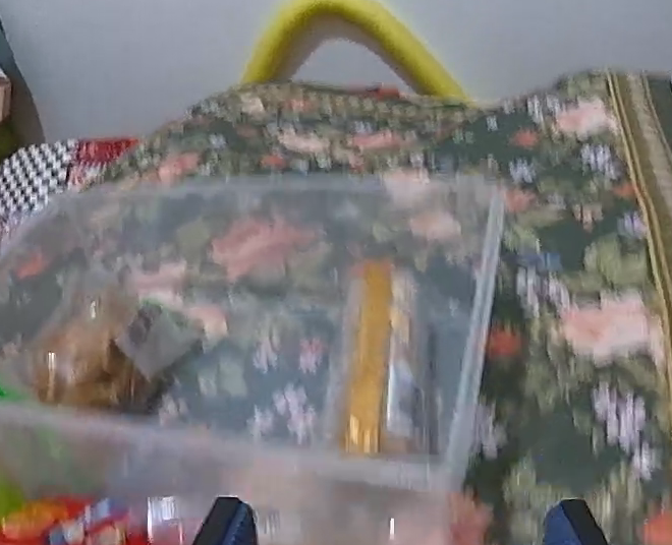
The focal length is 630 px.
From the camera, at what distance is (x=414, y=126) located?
0.66 metres

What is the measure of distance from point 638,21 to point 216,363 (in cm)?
131.1

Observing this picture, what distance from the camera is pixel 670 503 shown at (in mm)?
197

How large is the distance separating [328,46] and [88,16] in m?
0.64

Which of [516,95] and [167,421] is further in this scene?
[516,95]

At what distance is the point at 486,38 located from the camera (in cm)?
132.7

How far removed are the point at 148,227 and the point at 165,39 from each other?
4.257 feet

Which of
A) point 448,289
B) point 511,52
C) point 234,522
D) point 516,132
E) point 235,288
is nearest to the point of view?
point 234,522

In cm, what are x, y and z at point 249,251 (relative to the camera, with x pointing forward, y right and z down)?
(33.9, -4.6, -1.2)

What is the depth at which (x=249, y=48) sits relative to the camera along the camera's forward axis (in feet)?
4.76

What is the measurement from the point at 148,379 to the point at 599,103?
16.85 inches

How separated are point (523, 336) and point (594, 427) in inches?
2.59

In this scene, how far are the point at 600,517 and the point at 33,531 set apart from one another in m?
0.22

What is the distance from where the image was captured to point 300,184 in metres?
0.30

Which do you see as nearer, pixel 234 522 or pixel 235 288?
pixel 234 522

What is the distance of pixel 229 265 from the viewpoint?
0.35 meters

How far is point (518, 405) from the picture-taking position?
0.26 metres

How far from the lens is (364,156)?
1.867ft

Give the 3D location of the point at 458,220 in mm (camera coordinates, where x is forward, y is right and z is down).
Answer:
(279, 55, -24)

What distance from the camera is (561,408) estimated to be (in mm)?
249

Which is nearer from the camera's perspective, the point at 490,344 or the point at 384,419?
the point at 384,419

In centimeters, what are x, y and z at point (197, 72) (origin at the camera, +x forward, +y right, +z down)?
(150.7, -35.2, -50.8)

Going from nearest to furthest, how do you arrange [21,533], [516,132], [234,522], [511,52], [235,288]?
[234,522], [21,533], [235,288], [516,132], [511,52]
